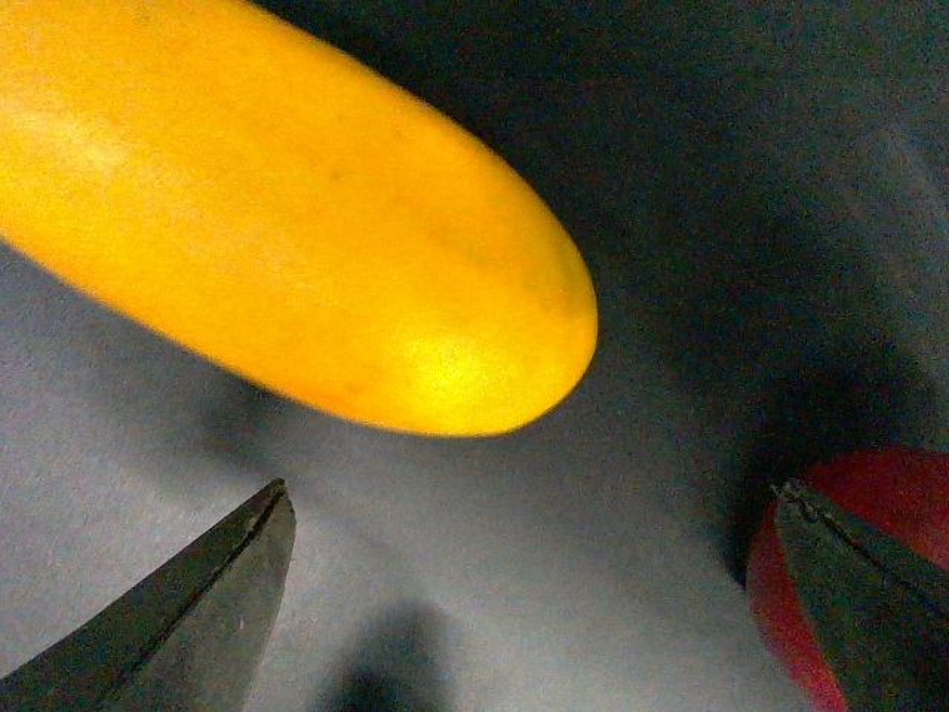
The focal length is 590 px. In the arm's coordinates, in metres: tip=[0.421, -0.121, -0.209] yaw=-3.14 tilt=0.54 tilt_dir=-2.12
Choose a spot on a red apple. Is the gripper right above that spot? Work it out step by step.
Red apple: pixel (894, 488)
Where the gripper would land: (445, 438)
Error right in the picture ≈ 0.098 m
Error up in the picture ≈ -0.008 m
Picture right, in the arm's axes = (cos(yaw), sin(yaw)) = (cos(-3.14), sin(-3.14)) = (-1.000, -0.002)
Picture up, in the arm's axes = (-sin(yaw), cos(yaw)) = (0.002, -1.000)
Move = error right · picture right + error up · picture up = 0.098 · (-1.000, -0.002) + (-0.008) · (0.002, -1.000) = (-0.098, 0.008) m
Target = tip + move = (0.421, -0.121) + (-0.098, 0.008) = (0.323, -0.113) m
Length of the move = √((-0.098)² + 0.008²) = 0.098 m
Lined up (within 0.02 m)? 0.098 ≥ 0.02, so no
